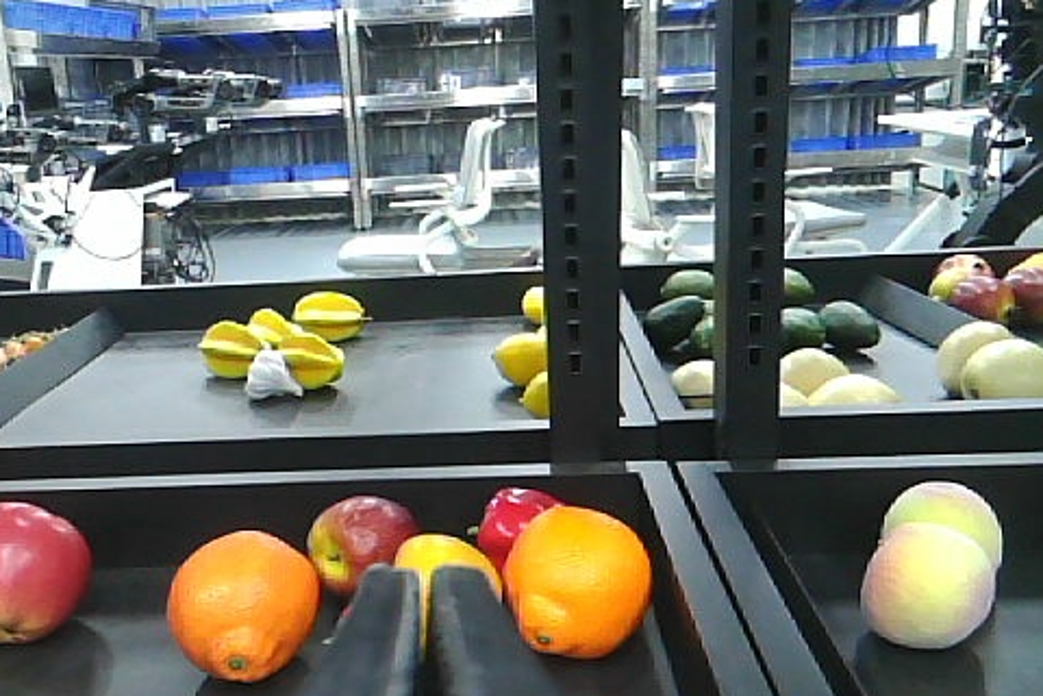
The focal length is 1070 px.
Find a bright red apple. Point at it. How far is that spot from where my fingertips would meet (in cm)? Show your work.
Where the fingertips would meet: at (430, 646), depth ≈ 12.0 cm
Bright red apple: at (18, 573), depth ≈ 71.3 cm
Ahead = object depth - fingertip depth = 71.3 - 12.0 = 59.3 cm
Right of the fingertips ≈ -27.1 cm
Down from the fingertips ≈ 9.9 cm
Distance = √(ahead² + right² + down²) = √(59.3² + (-27.1)² + 9.9²) = 65.9 cm
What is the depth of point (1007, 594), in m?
0.725
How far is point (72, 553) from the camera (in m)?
0.741
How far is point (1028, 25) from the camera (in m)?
2.237
